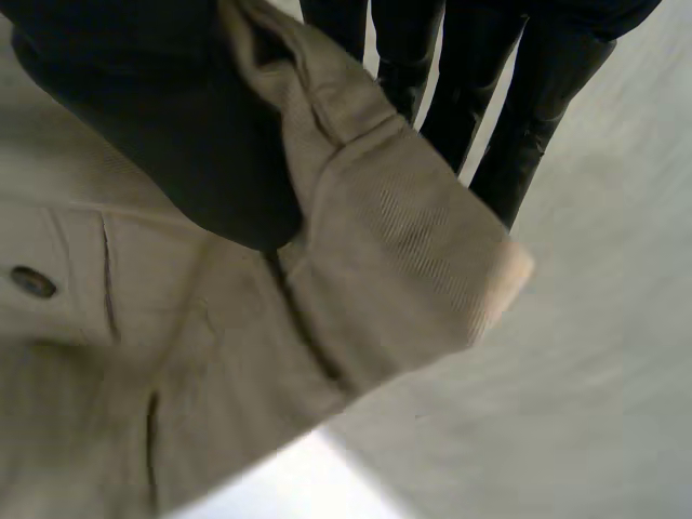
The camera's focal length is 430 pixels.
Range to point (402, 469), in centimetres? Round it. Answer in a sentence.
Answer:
The range from the camera to point (402, 469) is 65 centimetres.
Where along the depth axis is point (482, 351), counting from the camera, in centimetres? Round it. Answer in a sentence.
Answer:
From where the picture was taken, point (482, 351) is about 61 centimetres away.
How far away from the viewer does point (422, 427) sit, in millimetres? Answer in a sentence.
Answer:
Point (422, 427) appears at a camera distance of 639 millimetres.
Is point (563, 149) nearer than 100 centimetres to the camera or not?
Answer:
yes
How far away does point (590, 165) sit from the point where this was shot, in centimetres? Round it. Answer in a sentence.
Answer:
Seen from the camera, point (590, 165) lies at a depth of 58 centimetres.
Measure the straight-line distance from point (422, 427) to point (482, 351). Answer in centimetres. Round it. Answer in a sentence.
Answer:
The actual distance between point (422, 427) and point (482, 351) is close to 15 centimetres.
